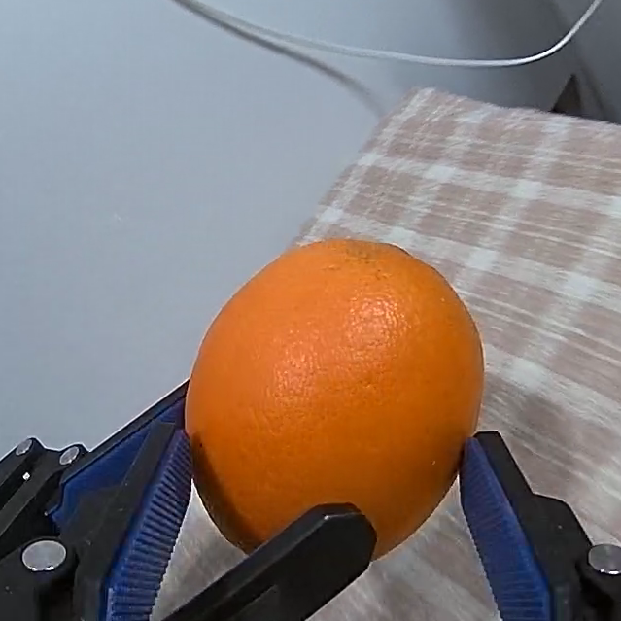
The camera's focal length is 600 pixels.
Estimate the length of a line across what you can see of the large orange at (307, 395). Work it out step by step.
Actual span ≈ 5.9 cm
Endpoints: (187, 391), (479, 402)
Apparent span = √((479 − 187)² + (402 − 391)²) = 292 px
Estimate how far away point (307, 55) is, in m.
0.32
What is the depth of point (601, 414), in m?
0.17
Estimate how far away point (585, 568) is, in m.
0.07
